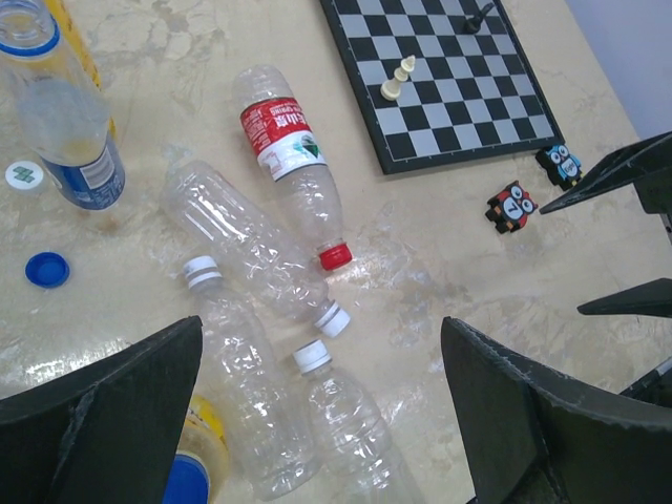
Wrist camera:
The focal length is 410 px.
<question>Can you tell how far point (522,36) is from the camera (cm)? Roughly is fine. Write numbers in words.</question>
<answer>Sixty-eight centimetres</answer>
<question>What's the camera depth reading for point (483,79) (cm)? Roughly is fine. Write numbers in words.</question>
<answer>Fifty-nine centimetres</answer>
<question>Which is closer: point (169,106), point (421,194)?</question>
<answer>Point (169,106)</answer>
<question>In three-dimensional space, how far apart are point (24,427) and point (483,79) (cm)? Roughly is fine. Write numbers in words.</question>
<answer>Sixty-five centimetres</answer>
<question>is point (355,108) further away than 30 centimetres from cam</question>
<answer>Yes</answer>
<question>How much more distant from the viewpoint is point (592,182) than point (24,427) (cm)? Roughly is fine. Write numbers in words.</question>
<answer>Twenty-five centimetres</answer>
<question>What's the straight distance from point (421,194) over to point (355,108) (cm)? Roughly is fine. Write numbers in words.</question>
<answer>Fourteen centimetres</answer>
